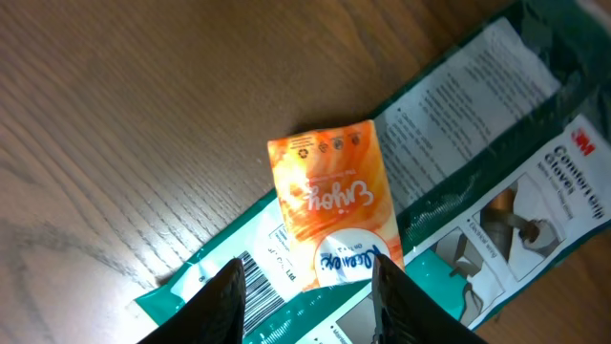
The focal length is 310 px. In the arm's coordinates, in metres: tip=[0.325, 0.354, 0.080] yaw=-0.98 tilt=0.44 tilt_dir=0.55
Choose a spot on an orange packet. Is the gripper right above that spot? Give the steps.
Orange packet: at (327, 163)
Spot straight below the gripper: (300, 244)
Gap right in the picture ≈ 0.013 m
Gap up in the picture ≈ 0.039 m
Picture right, in the arm's axes = (cos(yaw), sin(yaw)) = (cos(-0.98), sin(-0.98)) = (0.557, -0.830)
Picture up, in the arm's axes = (-sin(yaw), cos(yaw)) = (0.830, 0.557)
Move = gap right × picture right + gap up × picture up = 0.013 × (0.557, -0.830) + 0.039 × (0.830, 0.557) = (0.040, 0.011) m
Goal = tip + move = (0.325, 0.354) + (0.040, 0.011) = (0.365, 0.365) m
Length of the move = √(0.040² + 0.011²) = 0.041 m
Lined up (within 0.02 m)? 0.041 ≥ 0.02, so no
